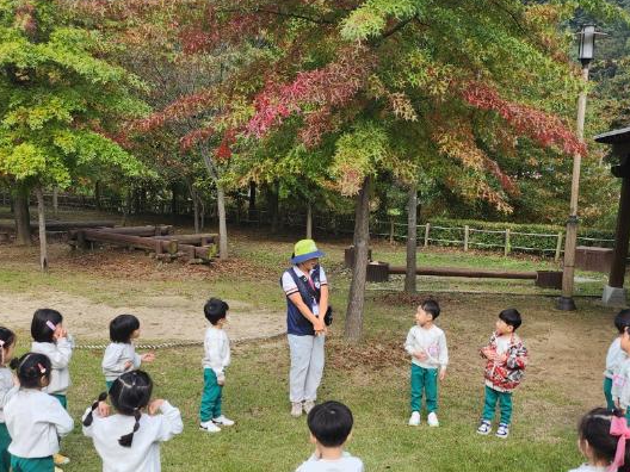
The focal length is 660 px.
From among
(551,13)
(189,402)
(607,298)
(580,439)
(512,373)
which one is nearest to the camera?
(580,439)

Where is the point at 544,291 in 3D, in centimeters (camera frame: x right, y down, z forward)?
(498, 121, 1407)

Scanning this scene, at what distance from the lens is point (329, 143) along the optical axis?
8510 mm

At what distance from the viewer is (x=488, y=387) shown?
5966 millimetres

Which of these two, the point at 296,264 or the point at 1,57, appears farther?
the point at 1,57

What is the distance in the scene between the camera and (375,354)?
8.51m

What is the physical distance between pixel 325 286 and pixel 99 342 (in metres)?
4.21

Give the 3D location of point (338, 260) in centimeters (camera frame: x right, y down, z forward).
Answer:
(69, 74, 1913)

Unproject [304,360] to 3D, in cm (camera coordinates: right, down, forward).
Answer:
(-9, 121, 629)

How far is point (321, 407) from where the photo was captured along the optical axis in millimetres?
3169

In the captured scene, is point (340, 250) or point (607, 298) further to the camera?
point (340, 250)

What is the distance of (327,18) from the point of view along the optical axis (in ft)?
28.5

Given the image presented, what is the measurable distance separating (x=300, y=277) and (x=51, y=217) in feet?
84.3

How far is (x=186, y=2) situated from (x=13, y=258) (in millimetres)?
11097

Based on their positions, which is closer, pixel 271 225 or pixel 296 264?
pixel 296 264

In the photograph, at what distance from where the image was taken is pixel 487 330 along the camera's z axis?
10.3m

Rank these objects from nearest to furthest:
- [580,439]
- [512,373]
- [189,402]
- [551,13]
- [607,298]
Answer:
1. [580,439]
2. [512,373]
3. [189,402]
4. [551,13]
5. [607,298]

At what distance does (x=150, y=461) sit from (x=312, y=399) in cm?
316

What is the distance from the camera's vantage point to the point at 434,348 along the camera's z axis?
233 inches

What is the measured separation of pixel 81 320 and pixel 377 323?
15.3ft

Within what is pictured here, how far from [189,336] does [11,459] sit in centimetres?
534

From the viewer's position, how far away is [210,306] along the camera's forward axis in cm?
568

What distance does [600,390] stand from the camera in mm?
7479
